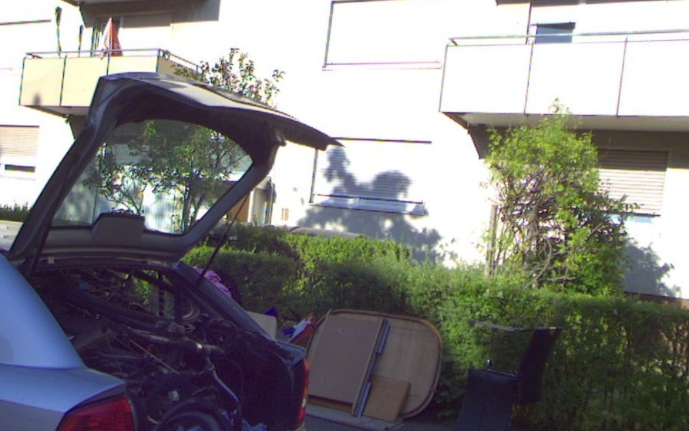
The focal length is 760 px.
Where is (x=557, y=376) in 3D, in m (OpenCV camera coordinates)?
(1.71, 1.27, 6.35)

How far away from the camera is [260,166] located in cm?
338

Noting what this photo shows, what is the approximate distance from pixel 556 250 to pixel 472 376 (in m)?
5.03

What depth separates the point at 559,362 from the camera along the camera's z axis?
627cm

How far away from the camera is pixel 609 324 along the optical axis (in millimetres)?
6111

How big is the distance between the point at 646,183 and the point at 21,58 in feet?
51.3

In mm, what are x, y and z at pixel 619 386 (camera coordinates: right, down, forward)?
(2101, 1285, 6096)

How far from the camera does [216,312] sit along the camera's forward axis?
139 inches

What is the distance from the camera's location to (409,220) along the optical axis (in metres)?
14.8

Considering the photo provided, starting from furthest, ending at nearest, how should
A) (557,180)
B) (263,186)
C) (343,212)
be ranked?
1. (343,212)
2. (557,180)
3. (263,186)

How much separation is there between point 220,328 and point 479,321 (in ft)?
11.7

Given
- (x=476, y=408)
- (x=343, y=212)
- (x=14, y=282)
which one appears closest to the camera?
(x=14, y=282)

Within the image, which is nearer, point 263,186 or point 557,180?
point 263,186

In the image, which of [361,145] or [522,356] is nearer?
[522,356]

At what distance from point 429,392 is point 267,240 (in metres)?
3.79

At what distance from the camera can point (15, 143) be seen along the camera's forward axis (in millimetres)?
19769

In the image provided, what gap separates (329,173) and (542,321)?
9547mm

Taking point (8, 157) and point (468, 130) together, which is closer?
point (468, 130)

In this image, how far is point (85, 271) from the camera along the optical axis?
3000 millimetres

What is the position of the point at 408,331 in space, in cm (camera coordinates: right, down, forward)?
(56, 100, 683)

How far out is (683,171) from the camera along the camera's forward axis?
12961 mm

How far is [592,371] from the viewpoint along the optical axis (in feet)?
20.2

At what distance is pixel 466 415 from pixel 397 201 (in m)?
9.27
